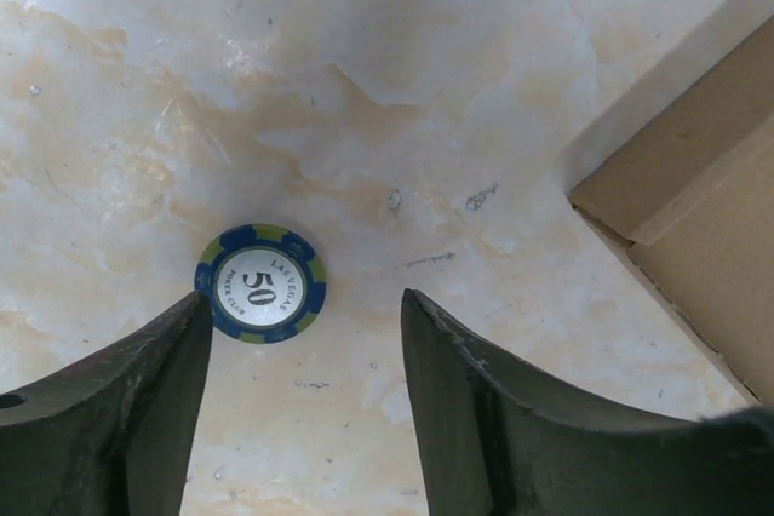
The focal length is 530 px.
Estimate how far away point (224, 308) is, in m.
0.16
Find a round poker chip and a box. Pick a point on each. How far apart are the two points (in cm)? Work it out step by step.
Round poker chip: pixel (261, 274), depth ≈ 15.6 cm
Box: pixel (735, 149), depth ≈ 11.7 cm
Offset in the image plane ≈ 11.6 cm
Depth offset = 15.6 - 11.7 = 3.9 cm
Straight-line distance = sqrt(offset in the image plane^2 + depth offset^2) = sqrt(11.6^2 + 3.9^2) = 12.2 cm
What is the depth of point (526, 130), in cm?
14.6
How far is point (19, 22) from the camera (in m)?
0.13
